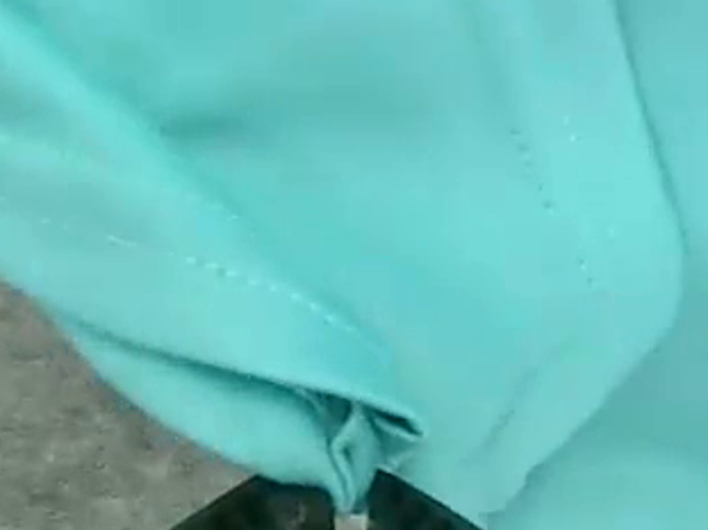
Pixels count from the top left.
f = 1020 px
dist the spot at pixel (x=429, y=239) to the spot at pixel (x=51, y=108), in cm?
approximately 5.0 cm

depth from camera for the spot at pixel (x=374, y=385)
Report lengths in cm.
approximately 13.5 cm

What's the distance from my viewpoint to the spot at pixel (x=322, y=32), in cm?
approximately 12.7 cm

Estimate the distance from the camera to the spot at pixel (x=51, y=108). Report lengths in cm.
approximately 12.8 cm

